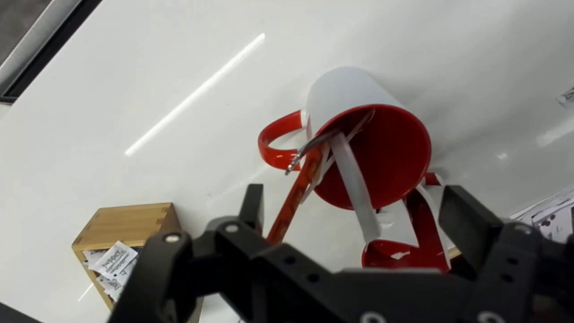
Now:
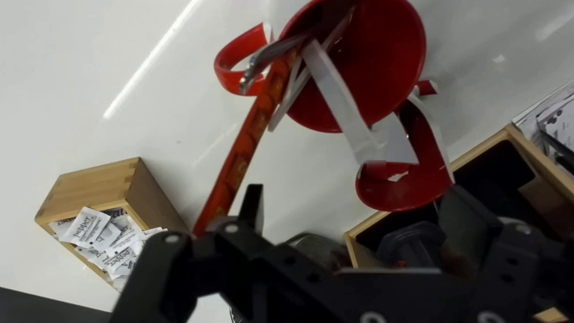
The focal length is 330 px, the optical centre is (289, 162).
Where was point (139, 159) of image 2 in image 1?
[171, 204]
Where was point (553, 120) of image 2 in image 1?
[547, 223]
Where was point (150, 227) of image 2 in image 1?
hidden
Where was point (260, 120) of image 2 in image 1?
[298, 195]
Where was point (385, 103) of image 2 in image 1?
[394, 191]
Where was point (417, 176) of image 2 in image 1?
[417, 258]
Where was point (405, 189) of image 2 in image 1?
[405, 268]
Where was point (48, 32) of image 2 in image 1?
[128, 94]
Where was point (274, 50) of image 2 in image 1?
[314, 142]
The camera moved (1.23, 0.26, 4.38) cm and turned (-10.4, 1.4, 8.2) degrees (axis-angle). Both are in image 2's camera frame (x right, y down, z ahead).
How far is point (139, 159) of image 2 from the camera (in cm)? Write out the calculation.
Same point in image 1: (171, 204)
Lens distortion: small
With the camera's turn undone = (171, 204) rotated by (10.4, -1.4, -8.2) degrees = (166, 161)
Shift in x = 166 - 139 = 27 px
Pixels from centre = 166 - 289 = -123 px
Depth = (focal length × move right - pixels from centre × move ahead) / shift = (330 × 1.23 - (-123) × 4.38) / 27 = (405.9 - (-538.74)) / 27 = 944.64 / 27 = 35.0 cm
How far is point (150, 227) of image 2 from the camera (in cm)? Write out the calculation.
Same point in image 1: hidden, so can't triangulate
Depth by eye ≈ 33.5 cm
